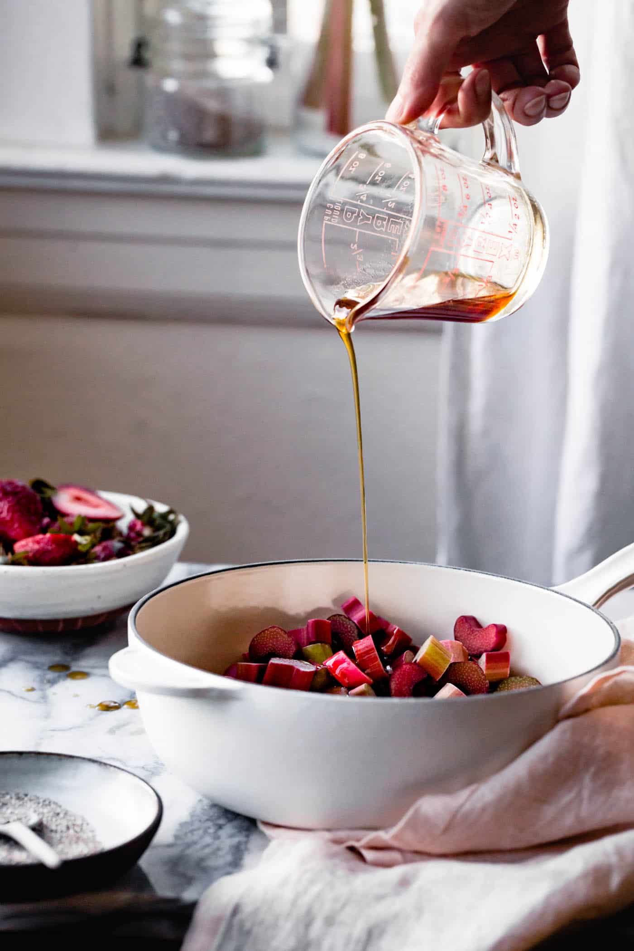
1. Whats the length of the strawberry at (46, 549)
Tell me briefly.
At full length, the strawberry at (46, 549) measures close to 0.033 m.
2. If you measured the halved strawberry at (84, 503) with a tape, what would you get along its longest side? Tell me briefly.
The estimate for the length of the halved strawberry at (84, 503) is 0.040 m.
3. Please tell me the depth of the halved strawberry at (84, 503) as seen from the camera. Tell me briefly.
The distance between the lens and the halved strawberry at (84, 503) is 0.918 m.
